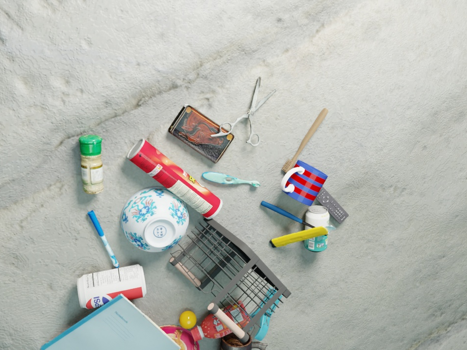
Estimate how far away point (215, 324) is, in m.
1.03
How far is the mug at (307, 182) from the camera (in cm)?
98.3
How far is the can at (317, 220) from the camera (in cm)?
106.1
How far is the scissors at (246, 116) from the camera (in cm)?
92.6
